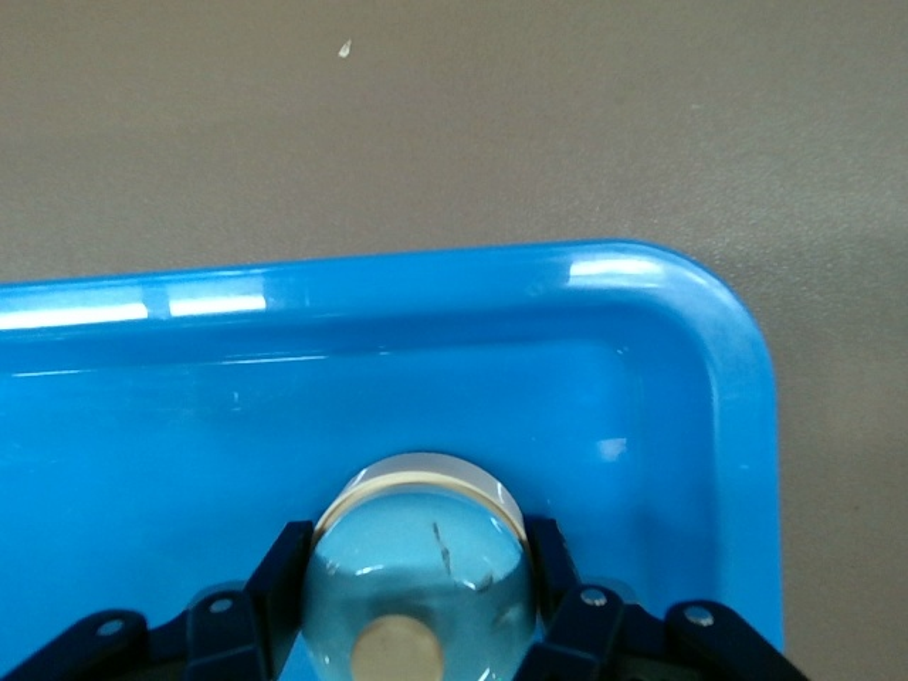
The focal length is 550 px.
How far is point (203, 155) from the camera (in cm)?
16.0
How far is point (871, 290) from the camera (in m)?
0.149
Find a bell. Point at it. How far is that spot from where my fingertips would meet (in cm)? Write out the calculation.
Where the fingertips would meet: pixel (421, 542), depth ≈ 16.4 cm
Bell: pixel (420, 569), depth ≈ 12.0 cm
Forward = object depth − fingertip depth = 12.0 − 16.4 = -4.4 cm
Right of the fingertips ≈ 0.3 cm
Down from the fingertips ≈ -1.0 cm
Straight-line distance = √(forward² + right² + down²) = √((-4.4)² + 0.3² + (-1.0)²) = 4.5 cm
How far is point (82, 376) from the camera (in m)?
0.162
